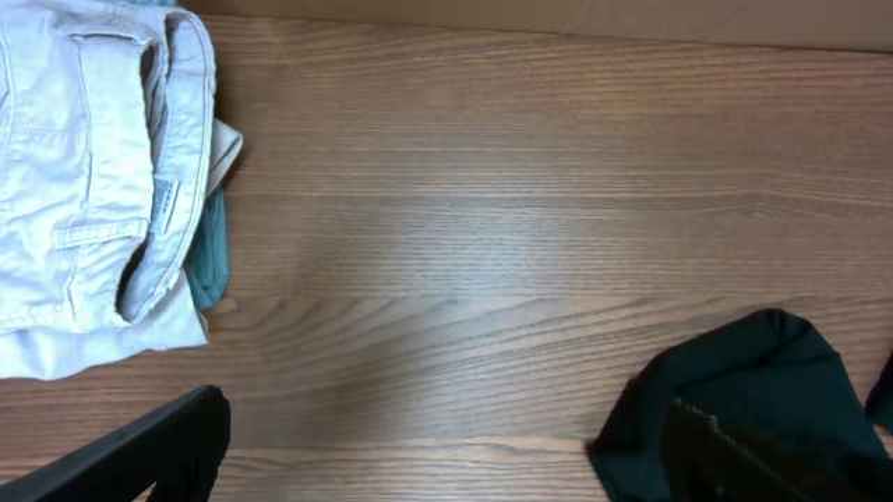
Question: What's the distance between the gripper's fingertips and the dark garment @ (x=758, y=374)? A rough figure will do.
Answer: 17 inches

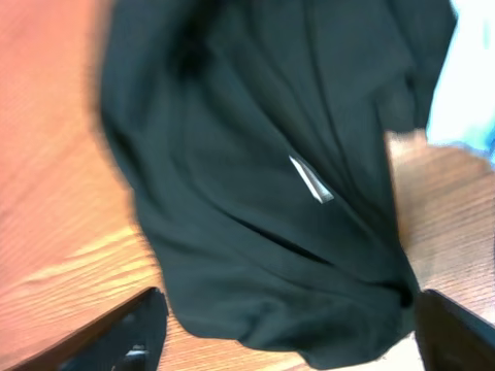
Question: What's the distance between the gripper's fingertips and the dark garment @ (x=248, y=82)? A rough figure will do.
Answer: 6 inches

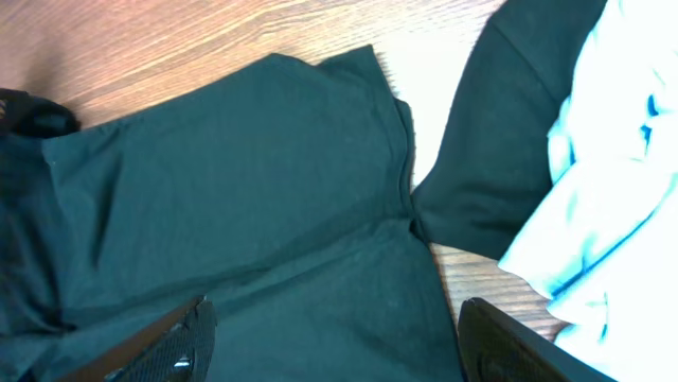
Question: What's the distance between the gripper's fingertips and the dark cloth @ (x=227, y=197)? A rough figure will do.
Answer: 10 inches

